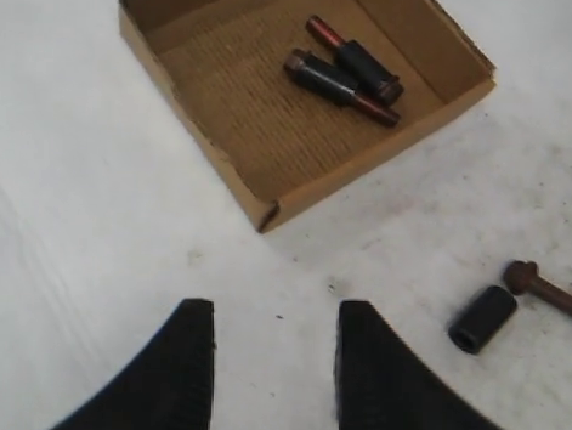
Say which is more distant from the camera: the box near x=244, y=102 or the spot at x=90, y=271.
That would be the box near x=244, y=102.
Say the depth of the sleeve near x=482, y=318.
Roughly 11.9 in from the viewpoint.
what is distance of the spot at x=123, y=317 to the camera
Looks like 11.1 in.
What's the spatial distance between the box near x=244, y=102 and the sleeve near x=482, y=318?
About 6.7 in apart.
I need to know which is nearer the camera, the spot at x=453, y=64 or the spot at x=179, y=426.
The spot at x=179, y=426, it seems.
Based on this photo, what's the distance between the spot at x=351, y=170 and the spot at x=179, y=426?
My estimate is 8.7 in.
